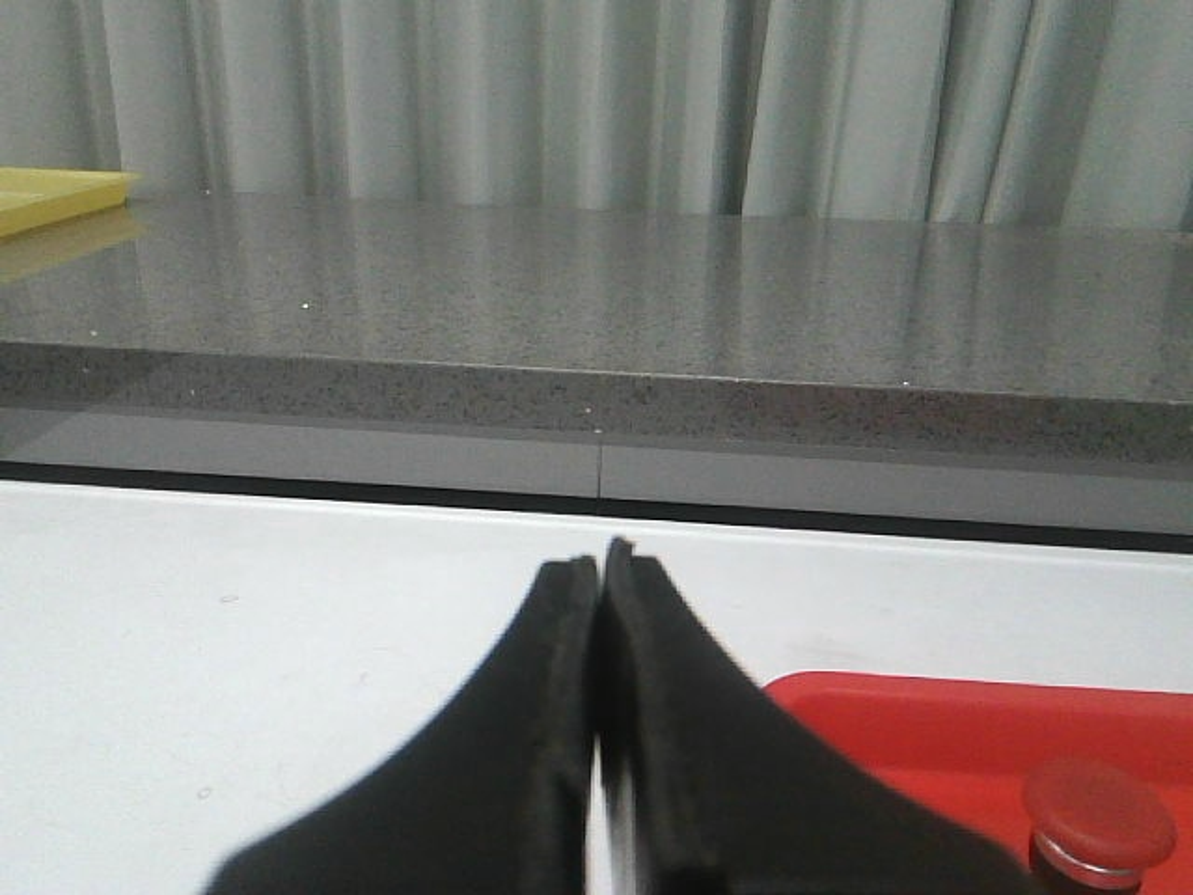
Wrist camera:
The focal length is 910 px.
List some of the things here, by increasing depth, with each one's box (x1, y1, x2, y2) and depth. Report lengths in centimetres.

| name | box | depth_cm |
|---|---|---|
| red plastic tray | [766, 671, 1193, 895] | 37.0 |
| yellow tray | [0, 168, 136, 239] | 94.1 |
| gray curtain | [0, 0, 1193, 229] | 109.4 |

